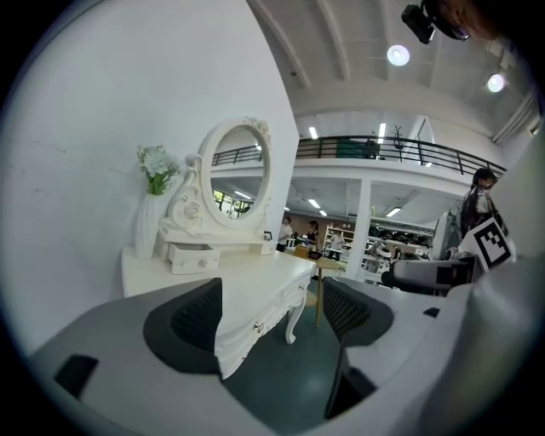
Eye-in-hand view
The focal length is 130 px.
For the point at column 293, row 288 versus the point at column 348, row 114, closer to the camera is the point at column 293, row 288.
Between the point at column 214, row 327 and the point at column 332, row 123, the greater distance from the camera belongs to the point at column 332, row 123.
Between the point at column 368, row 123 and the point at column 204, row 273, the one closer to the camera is the point at column 204, row 273.
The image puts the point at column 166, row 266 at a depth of 31.7 centimetres.
